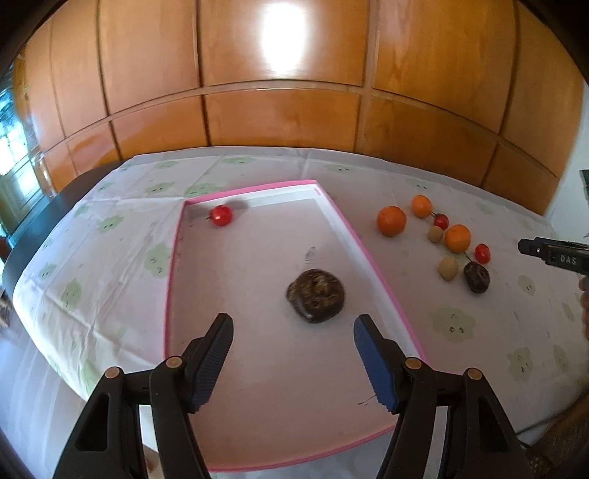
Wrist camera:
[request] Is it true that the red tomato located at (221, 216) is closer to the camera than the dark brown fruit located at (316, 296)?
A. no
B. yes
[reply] A.
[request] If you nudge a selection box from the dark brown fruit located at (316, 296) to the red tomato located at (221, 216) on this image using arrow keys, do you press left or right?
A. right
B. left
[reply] B.
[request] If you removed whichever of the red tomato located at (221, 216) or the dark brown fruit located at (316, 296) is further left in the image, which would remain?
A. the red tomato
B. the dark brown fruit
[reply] B.
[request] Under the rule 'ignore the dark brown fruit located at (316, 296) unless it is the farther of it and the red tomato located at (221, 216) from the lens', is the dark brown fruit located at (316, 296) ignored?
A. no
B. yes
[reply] B.
